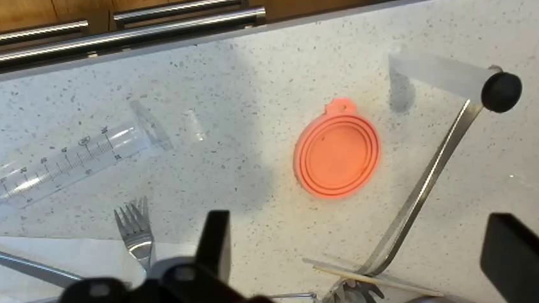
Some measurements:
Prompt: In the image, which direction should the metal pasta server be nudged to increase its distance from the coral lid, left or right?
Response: Right.

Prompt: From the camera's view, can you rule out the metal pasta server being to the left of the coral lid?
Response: Yes.

